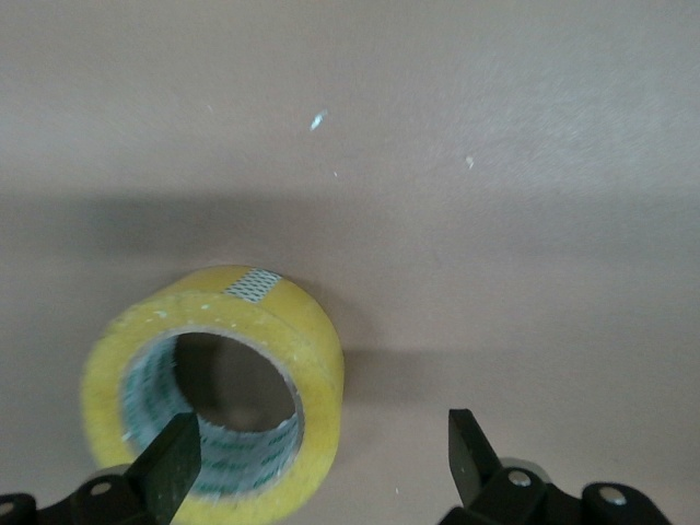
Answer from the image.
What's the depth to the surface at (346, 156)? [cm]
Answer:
about 18.8cm
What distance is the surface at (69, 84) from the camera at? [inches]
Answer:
about 7.5in
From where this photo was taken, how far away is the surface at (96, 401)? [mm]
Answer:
about 174mm
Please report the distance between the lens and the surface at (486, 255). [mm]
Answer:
about 195mm
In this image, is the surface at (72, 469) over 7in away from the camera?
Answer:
yes
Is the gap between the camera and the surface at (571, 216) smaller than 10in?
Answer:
yes
